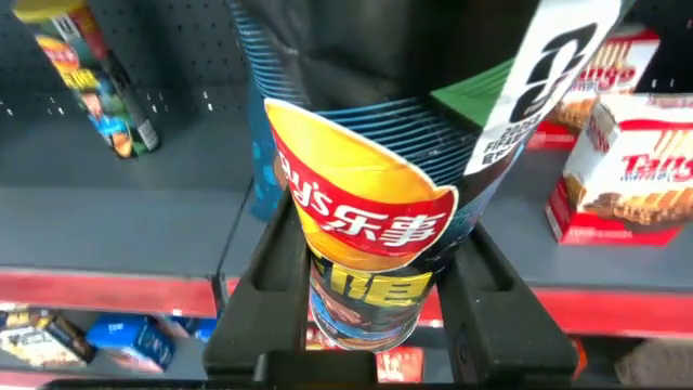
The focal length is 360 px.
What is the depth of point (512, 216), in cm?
36.3
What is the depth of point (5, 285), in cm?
37.8
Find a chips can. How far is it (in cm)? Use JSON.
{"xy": [368, 206], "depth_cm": 6.5}
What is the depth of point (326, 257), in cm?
8.6
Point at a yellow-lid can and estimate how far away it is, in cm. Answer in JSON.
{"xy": [88, 75], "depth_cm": 41.0}
